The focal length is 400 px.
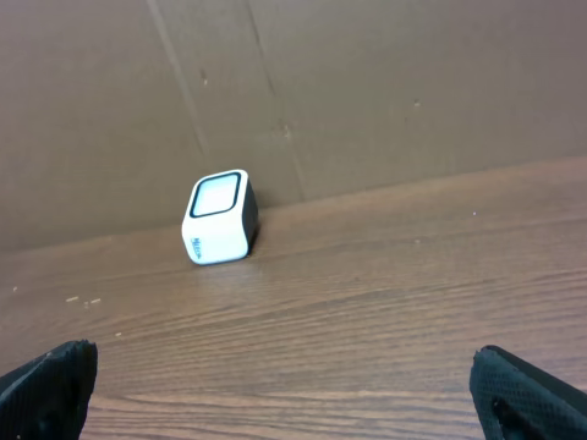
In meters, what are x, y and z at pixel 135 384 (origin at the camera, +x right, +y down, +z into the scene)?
(-0.153, 0.159, 0.379)

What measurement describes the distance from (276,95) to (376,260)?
30.5 cm

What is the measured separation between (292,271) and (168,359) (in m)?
0.17

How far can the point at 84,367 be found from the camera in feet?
0.30

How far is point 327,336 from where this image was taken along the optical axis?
0.37m

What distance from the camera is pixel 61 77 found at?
0.67m

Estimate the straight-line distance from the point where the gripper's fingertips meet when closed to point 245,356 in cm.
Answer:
29.7

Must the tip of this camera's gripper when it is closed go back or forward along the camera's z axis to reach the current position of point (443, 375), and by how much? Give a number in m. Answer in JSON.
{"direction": "forward", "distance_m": 0.202}

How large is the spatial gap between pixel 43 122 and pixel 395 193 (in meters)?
0.64

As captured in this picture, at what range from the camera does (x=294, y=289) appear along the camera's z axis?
0.45 metres

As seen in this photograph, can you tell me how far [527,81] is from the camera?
0.53m

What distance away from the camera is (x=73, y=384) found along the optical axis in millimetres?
86

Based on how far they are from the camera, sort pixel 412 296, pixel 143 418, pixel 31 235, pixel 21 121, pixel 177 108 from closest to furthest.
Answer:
1. pixel 143 418
2. pixel 412 296
3. pixel 177 108
4. pixel 21 121
5. pixel 31 235

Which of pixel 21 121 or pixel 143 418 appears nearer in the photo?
pixel 143 418

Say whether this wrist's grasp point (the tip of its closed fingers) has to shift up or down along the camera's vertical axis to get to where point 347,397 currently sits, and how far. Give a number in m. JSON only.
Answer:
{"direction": "down", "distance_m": 0.101}

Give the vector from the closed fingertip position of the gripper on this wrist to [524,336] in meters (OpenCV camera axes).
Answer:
(0.180, 0.056, 0.213)

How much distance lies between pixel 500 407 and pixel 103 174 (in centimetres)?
78.7

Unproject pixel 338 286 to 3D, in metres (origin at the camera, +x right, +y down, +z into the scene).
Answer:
(0.048, 0.072, 0.430)

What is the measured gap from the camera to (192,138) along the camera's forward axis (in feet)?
2.20

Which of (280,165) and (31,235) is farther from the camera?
(31,235)

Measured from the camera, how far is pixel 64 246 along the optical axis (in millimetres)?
805

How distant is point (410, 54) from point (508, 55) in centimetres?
12.4

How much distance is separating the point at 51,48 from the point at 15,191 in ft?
1.12

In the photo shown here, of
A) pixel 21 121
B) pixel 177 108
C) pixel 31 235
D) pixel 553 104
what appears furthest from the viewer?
pixel 31 235

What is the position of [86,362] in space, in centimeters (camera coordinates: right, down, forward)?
(-4.9, 3.3, 9.2)

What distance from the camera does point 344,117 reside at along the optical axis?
60.2 cm

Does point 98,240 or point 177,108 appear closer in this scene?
point 177,108
